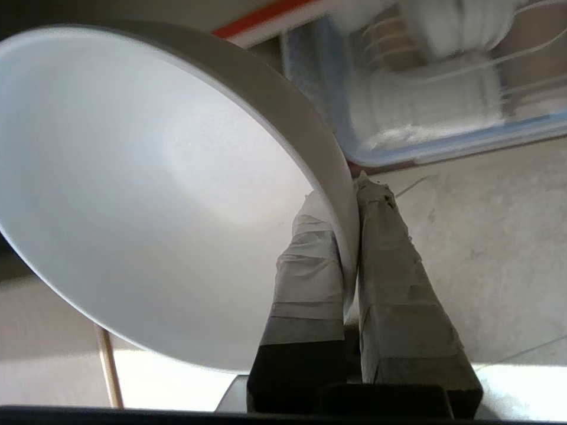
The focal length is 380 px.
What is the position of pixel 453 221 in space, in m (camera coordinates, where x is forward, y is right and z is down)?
(0.632, 0.294, 0.015)

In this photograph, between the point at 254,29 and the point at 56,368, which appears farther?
the point at 56,368

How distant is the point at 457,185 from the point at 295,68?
1.134 feet

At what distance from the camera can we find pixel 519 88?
12.92 inches

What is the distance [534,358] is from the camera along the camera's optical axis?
58.0 centimetres

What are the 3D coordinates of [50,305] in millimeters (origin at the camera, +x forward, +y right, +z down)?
(1057, -615, 247)

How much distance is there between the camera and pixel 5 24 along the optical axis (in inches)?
13.61

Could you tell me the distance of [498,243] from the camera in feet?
1.960

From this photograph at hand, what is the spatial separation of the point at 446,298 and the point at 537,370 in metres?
0.176

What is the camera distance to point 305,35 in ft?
1.488

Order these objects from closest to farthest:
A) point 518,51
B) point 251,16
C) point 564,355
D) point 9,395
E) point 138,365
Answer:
point 251,16, point 518,51, point 564,355, point 9,395, point 138,365

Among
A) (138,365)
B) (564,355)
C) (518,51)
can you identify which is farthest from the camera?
(138,365)

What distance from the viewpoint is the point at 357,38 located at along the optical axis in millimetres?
429

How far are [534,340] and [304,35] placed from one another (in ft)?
1.899

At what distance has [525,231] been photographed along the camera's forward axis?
22.59 inches

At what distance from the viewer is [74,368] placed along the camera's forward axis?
1089 mm

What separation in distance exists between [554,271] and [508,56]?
387 millimetres

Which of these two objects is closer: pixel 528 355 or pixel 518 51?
pixel 518 51

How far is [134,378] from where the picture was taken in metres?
1.163

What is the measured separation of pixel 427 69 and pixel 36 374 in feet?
3.756

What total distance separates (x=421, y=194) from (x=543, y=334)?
0.298m

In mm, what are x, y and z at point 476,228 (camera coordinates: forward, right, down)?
(613, 325, 27)

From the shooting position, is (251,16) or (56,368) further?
(56,368)
